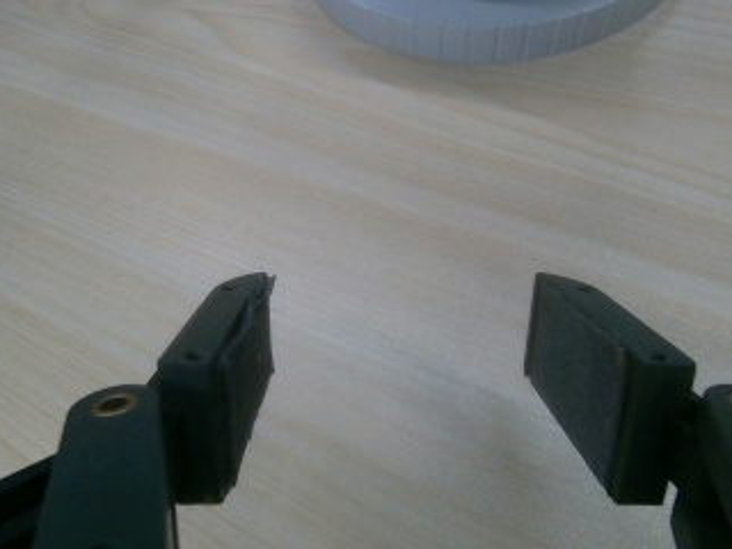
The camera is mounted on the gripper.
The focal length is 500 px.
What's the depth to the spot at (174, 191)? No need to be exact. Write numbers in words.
Eighteen centimetres.

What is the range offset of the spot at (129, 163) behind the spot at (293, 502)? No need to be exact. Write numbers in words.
Six centimetres.

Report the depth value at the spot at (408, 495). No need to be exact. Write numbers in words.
Twelve centimetres.

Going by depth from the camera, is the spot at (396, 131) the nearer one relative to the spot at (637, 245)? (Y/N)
N.

